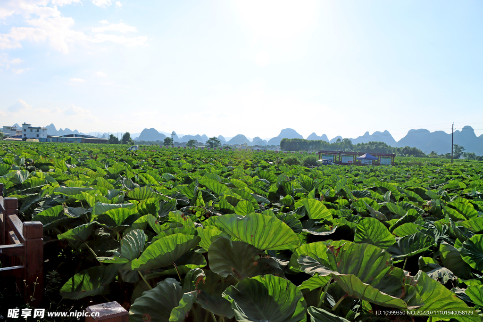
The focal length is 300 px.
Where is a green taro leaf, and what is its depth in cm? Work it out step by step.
Location: (259, 230)
Edges: (215, 220), (299, 241)
Span in pixels = √((299 - 215)² + (241 - 220)²) = 87 px
Real span ≈ 48.2 cm
Distance from the camera = focal length · real span / span in pixels = 300 · 48.2 / 87 = 166.2 cm
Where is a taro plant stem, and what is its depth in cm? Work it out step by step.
Location: (324, 293)
Edges: (318, 307), (330, 277)
Span in pixels = √((330 - 318)² + (307 - 277)²) = 32 px
Real span ≈ 16.2 cm
Distance from the camera = focal length · real span / span in pixels = 300 · 16.2 / 32 = 151.9 cm
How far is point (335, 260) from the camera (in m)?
1.513
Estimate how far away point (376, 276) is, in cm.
146.2
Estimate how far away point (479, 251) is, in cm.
186.9
